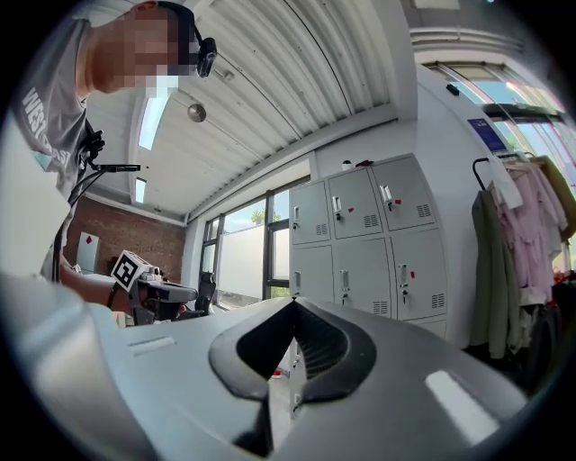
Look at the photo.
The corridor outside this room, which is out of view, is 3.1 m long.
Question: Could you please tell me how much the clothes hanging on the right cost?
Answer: I'm sorry, but the price of the clothes can't be told from this photo.

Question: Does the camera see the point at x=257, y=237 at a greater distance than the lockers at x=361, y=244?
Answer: yes

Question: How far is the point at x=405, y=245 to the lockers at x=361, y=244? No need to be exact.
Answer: 0.2 m

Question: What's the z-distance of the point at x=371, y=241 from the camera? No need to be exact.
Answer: 0.6 m

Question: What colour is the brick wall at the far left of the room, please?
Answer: The brick wall is reddish-brown.

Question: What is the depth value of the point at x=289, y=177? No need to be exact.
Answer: 2.0 m

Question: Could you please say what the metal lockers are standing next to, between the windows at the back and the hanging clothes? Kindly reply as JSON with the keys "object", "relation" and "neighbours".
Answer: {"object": "metal lockers", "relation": "between", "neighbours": ["windows at the back", "hanging clothes"]}

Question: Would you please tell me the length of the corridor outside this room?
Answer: The corridor outside this room is 3.1 m long.

